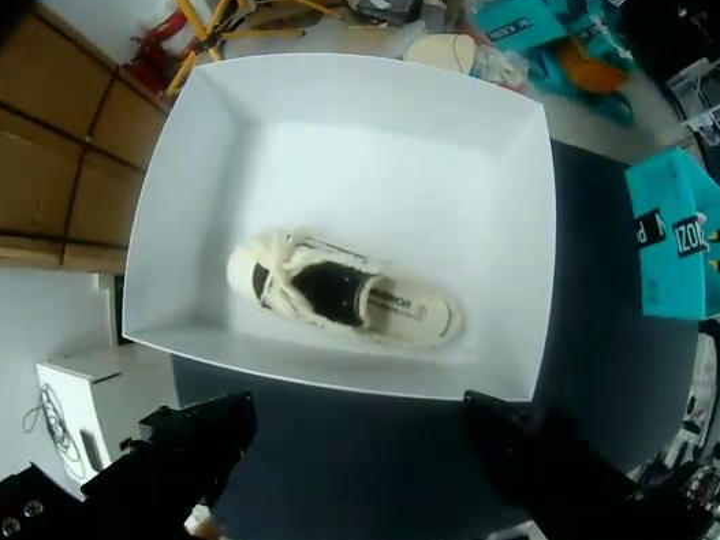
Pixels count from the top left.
### the spot at [226, 226] or the spot at [165, 290] nearer to camera
Format: JSON
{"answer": "spot at [165, 290]"}

### distance from camera to the white box seen at [320, 108]? [meters] Format: JSON
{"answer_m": 0.326}

### Estimate the camera's range to the spot at [446, 338]. [meters] Format: JSON
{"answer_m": 0.308}

### What's the distance from my viewpoint to the spot at [432, 175]? [meters] Format: JSON
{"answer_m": 0.352}

